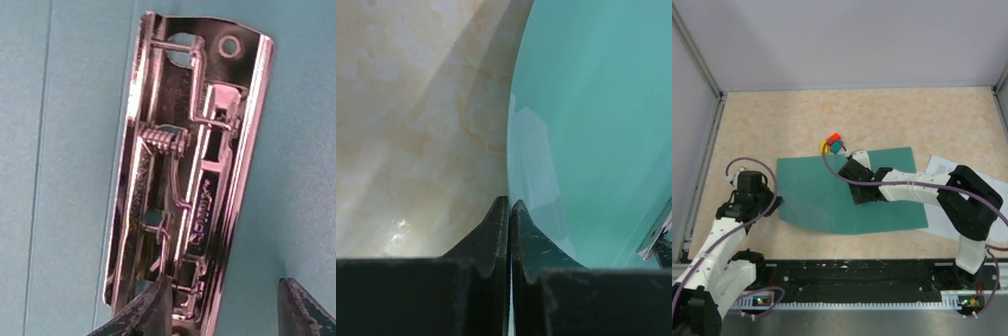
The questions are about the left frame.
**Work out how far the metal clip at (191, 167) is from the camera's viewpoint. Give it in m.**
0.139 metres

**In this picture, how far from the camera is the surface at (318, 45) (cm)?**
13.4 centimetres

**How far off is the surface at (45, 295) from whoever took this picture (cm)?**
15.6 centimetres

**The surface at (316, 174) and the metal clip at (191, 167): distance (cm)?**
3.5 centimetres

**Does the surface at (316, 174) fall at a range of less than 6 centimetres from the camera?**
no

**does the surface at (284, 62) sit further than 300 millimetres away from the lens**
no

